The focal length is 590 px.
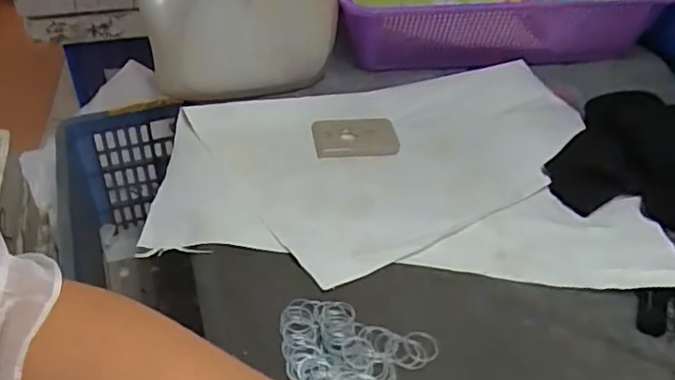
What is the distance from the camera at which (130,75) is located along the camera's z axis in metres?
1.071

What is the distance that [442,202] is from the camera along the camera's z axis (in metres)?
0.519

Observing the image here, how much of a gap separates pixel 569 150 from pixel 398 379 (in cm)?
27.8

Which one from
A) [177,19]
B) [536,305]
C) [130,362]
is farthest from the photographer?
[177,19]

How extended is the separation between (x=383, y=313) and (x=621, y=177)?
25.3 cm

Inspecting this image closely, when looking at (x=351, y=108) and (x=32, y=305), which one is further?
(x=351, y=108)

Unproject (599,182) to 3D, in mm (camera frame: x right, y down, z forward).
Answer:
(213, -7, 544)

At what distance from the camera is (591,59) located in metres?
0.696

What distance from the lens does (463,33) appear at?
64.6 cm

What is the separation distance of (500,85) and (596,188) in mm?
150

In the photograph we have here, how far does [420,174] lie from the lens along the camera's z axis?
0.544m

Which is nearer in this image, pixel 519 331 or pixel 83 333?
pixel 83 333

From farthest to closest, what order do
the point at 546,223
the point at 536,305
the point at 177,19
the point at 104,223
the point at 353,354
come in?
the point at 104,223 → the point at 177,19 → the point at 546,223 → the point at 536,305 → the point at 353,354

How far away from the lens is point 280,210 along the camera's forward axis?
492 mm

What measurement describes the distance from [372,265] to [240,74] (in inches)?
10.69

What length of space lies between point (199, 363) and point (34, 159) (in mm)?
821

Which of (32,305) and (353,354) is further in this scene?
(353,354)

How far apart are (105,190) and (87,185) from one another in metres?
0.030

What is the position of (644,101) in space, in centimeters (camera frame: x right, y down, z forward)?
(25.9, -7.7, 57.2)

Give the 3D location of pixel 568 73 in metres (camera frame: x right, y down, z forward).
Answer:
(0.245, -0.128, 0.704)

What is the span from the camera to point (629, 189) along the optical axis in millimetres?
543

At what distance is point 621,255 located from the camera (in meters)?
0.486

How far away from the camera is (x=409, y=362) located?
1.322 ft
